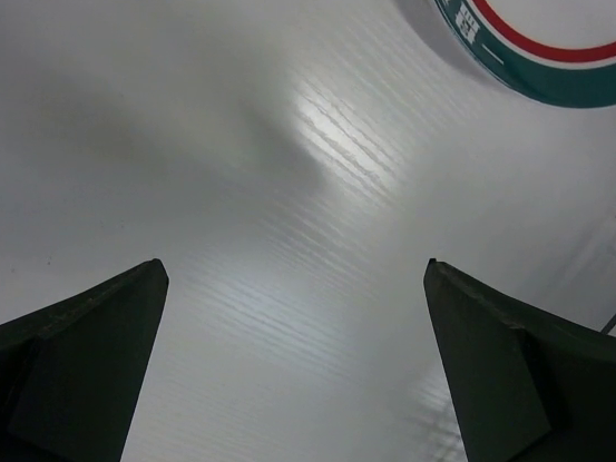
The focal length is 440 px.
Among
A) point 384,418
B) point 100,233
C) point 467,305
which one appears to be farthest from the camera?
point 384,418

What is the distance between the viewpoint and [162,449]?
0.231 metres

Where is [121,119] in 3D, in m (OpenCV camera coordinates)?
(-0.072, -0.043, 0.168)

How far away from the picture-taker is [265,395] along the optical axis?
23.2cm

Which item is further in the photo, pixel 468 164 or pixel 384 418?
pixel 384 418

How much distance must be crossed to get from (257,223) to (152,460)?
0.470 feet

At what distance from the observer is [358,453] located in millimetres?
268

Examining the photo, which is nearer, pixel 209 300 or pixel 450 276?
pixel 450 276

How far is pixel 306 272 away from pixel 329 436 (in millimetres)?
110

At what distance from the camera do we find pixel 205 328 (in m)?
0.209

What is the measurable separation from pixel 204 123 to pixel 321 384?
0.149 metres

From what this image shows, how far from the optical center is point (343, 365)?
0.776ft

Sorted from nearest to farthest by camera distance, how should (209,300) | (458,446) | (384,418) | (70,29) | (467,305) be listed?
(467,305) < (70,29) < (209,300) < (384,418) < (458,446)

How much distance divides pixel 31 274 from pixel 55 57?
88 millimetres

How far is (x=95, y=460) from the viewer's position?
4.11 inches

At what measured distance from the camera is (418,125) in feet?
0.645

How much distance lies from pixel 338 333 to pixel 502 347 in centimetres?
14.0

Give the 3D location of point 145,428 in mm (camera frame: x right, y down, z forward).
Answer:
(-82, 100, 223)

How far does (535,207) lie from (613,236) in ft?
0.203

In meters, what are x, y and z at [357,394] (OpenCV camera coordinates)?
(0.028, 0.092, 0.247)

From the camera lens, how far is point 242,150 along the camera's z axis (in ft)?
0.598

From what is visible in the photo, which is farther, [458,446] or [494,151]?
[458,446]

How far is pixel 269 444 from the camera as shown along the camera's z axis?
247mm
